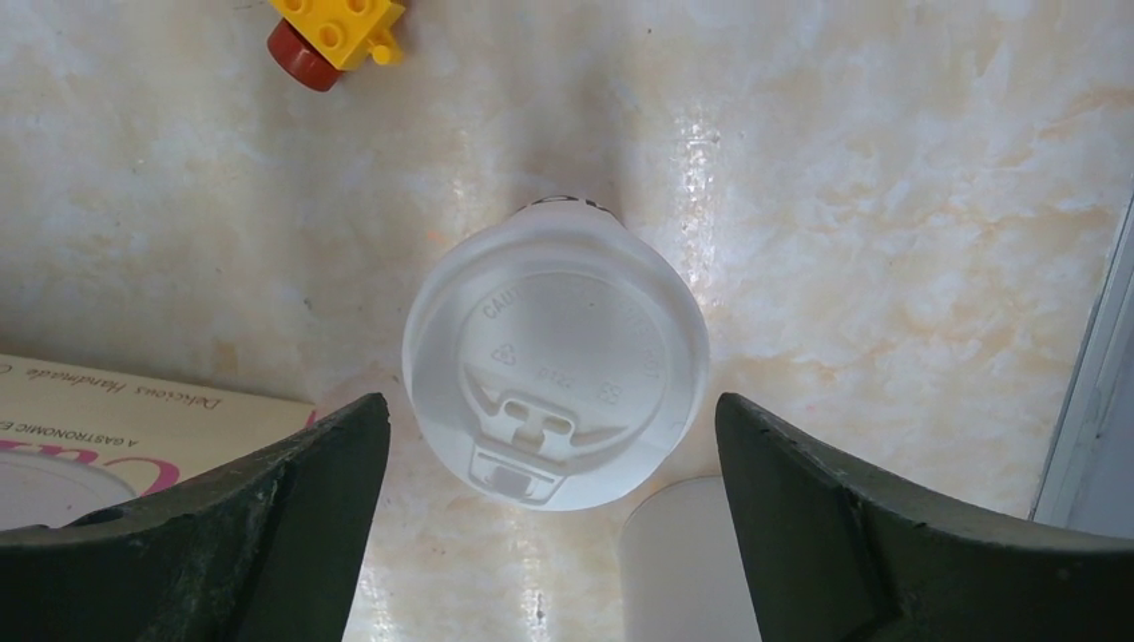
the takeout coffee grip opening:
8.5 cm
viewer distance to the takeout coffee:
16.1 cm
